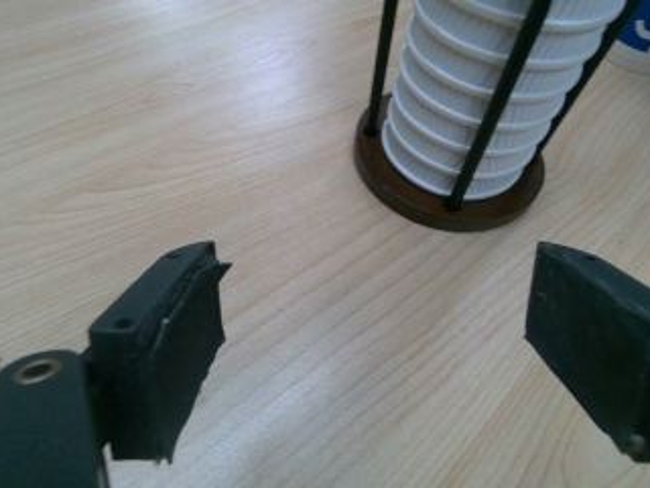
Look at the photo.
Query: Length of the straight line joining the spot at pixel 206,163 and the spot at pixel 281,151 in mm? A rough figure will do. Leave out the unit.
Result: 42
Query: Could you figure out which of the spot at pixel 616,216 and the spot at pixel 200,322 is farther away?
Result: spot at pixel 616,216
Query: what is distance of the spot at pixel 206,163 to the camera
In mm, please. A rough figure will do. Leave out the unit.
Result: 240
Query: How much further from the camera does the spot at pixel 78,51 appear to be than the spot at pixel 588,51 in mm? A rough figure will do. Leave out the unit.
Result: 122
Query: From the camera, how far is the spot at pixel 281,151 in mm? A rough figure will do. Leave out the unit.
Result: 250
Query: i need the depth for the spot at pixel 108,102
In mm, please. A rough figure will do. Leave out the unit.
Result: 263
